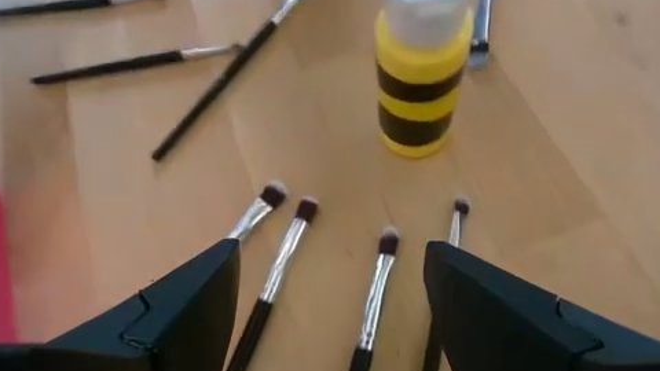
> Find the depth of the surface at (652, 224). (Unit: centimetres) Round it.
20
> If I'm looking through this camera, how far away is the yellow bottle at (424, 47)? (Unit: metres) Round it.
0.15
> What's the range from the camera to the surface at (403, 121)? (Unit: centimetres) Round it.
19
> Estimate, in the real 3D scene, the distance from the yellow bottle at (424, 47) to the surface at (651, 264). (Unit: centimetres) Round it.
13
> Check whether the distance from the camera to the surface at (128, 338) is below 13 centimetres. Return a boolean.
true
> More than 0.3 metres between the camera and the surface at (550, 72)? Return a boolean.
false
